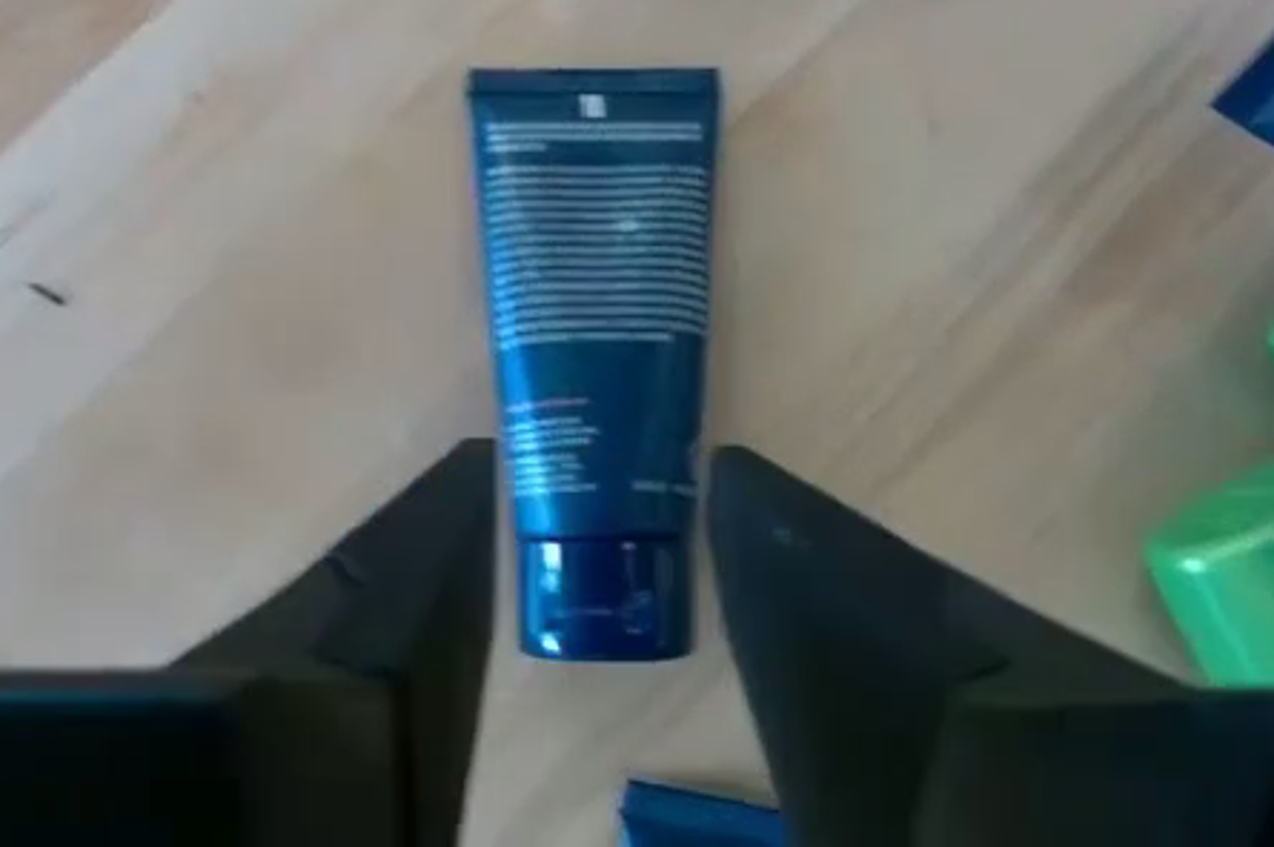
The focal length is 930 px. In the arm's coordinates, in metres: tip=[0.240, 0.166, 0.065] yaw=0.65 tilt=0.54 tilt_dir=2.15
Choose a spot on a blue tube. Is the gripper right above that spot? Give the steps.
Blue tube: pixel (594, 347)
Where the gripper would land: (582, 504)
Gap right in the image ≈ 0.003 m
Gap up in the image ≈ 0.023 m
Image right, in the arm's axes = (cos(yaw), sin(yaw)) = (cos(0.65), sin(0.65)) = (0.796, 0.605)
Image up, in the arm's axes = (-sin(yaw), cos(yaw)) = (-0.605, 0.796)
Move = gap right * image right + gap up * image up = 0.003 * (0.796, 0.605) + 0.023 * (-0.605, 0.796) = (-0.012, 0.020) m
New position = tip + move = (0.240, 0.166) + (-0.012, 0.020) = (0.228, 0.186) m
Distance to move = sqrt((-0.012)^2 + 0.020^2) = 0.023 m
Lined up (within 0.02 m)? 0.023 >= 0.02, so no
